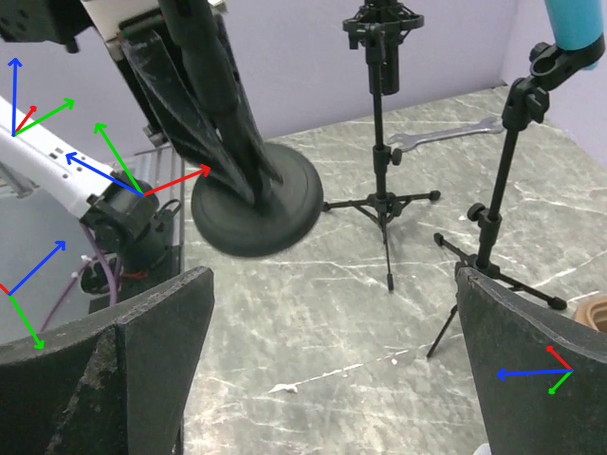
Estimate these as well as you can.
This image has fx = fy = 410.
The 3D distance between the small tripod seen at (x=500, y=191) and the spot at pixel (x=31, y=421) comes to 39 cm.
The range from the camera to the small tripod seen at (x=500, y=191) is 38 cm.
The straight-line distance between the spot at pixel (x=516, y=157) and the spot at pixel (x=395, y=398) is 48 cm.
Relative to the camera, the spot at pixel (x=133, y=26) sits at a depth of 26 cm.
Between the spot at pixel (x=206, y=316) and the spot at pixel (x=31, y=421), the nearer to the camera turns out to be the spot at pixel (x=31, y=421).
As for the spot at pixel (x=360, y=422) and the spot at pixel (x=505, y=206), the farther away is the spot at pixel (x=505, y=206).
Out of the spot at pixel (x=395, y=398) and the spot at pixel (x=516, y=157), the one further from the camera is the spot at pixel (x=516, y=157).
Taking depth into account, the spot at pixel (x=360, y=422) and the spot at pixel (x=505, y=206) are 40 cm apart.
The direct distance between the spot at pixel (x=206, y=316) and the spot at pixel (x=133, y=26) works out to 20 cm.
